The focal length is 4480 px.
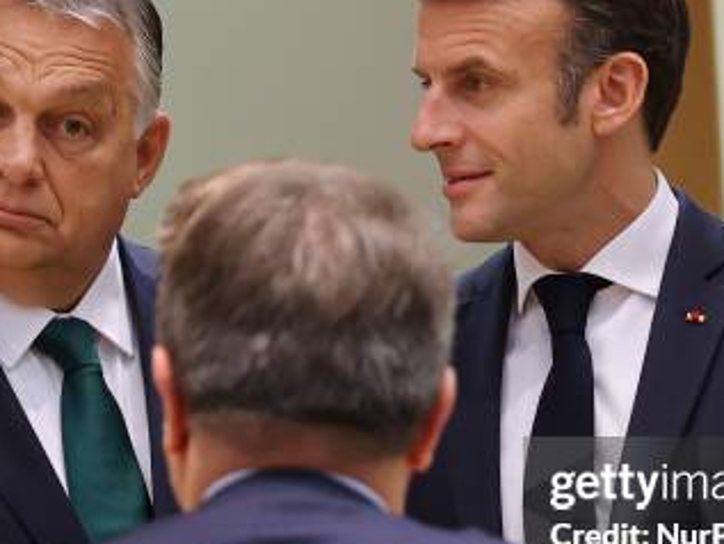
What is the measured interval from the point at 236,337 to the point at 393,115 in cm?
537

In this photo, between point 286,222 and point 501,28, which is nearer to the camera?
point 286,222

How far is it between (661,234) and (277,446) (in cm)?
218

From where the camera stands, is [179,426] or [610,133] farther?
[610,133]

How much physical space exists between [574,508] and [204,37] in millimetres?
3523

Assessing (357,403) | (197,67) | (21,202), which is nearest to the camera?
(357,403)

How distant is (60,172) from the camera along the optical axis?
497cm

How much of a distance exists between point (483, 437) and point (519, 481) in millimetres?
70

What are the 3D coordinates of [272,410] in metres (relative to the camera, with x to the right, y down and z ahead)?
(-0.06, 0.09, 3.08)

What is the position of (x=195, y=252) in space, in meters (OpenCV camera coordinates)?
(-0.12, -0.01, 3.14)

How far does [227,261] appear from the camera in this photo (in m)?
3.10

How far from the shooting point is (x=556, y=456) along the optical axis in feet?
16.4

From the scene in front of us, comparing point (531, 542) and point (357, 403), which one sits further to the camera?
point (531, 542)

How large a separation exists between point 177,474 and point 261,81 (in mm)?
5166

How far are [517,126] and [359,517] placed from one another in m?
2.24

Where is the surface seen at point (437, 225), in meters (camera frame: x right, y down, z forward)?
(0.06, -0.03, 3.27)

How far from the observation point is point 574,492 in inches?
196

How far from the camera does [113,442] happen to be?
16.1ft

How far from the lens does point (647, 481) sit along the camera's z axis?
16.3ft

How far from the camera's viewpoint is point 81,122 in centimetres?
506

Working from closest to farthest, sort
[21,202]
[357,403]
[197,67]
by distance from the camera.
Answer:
[357,403], [21,202], [197,67]

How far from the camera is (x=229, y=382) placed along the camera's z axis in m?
3.07

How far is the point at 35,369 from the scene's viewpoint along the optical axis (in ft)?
16.4
